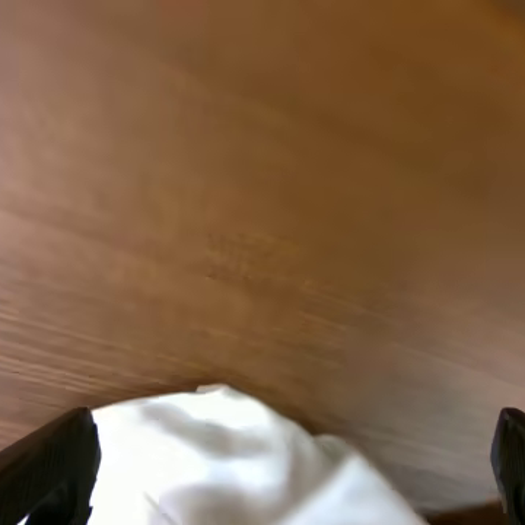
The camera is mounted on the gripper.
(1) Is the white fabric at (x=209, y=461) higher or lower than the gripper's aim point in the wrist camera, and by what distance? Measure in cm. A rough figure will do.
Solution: down by 7 cm
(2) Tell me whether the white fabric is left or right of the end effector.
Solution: left
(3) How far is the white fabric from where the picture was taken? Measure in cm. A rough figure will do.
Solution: 18 cm
